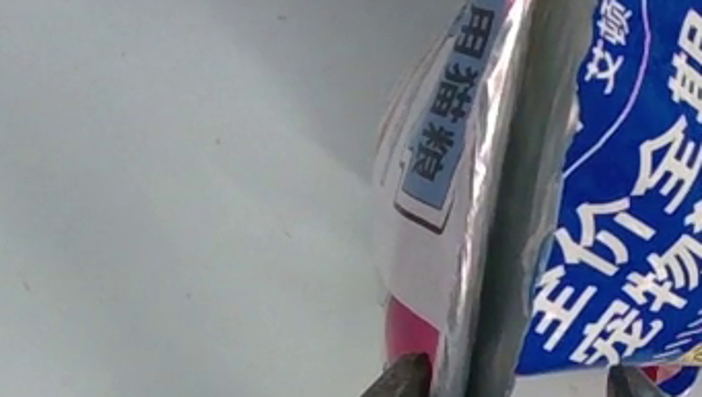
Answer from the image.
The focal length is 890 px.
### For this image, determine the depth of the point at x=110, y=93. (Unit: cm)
55.2cm.

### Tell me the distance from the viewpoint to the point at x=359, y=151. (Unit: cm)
47.3cm.

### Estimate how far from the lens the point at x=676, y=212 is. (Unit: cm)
18.5cm.

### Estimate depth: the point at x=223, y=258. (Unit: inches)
19.8in.

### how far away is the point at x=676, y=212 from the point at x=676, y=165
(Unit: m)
0.012m.

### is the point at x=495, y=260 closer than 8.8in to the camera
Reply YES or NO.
YES.

